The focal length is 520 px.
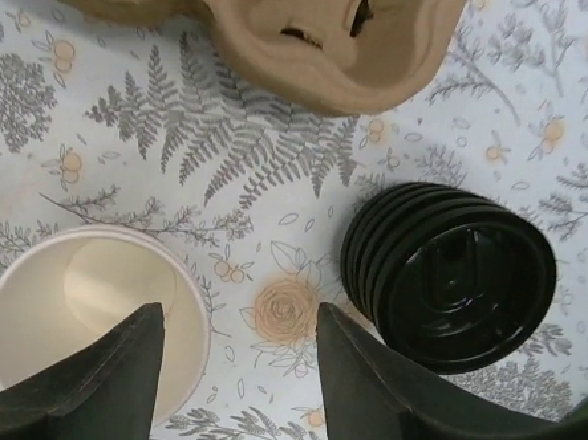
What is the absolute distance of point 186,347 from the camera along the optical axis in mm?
222

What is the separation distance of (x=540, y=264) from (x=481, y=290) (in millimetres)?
31

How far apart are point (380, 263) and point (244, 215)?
92mm

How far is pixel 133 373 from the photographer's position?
0.344ft

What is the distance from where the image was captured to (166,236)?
300 millimetres

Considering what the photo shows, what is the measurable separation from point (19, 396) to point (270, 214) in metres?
0.24

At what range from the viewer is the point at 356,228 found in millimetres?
298

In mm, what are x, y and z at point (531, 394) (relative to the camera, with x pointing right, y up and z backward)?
(165, -122, -372)

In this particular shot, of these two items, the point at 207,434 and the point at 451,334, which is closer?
the point at 451,334

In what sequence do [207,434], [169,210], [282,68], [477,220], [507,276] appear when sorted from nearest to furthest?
[282,68], [477,220], [507,276], [169,210], [207,434]

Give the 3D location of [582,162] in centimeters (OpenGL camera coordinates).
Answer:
(18.4, 3.7, -35.5)

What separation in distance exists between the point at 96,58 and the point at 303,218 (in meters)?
0.15

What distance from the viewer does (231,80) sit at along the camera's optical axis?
298 millimetres

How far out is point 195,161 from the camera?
0.981 feet

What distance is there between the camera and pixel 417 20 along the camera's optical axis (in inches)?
9.24

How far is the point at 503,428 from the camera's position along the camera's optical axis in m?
0.07

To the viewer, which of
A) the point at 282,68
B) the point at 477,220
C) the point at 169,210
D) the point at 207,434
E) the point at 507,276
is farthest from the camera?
the point at 207,434

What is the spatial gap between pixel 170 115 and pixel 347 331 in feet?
0.69

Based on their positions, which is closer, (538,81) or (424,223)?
(424,223)

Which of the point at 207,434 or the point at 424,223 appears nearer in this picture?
the point at 424,223

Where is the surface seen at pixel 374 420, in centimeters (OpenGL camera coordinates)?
(1.3, -3.2, -8.3)

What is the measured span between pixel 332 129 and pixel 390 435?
10.02 inches

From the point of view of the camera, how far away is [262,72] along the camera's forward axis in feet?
0.72
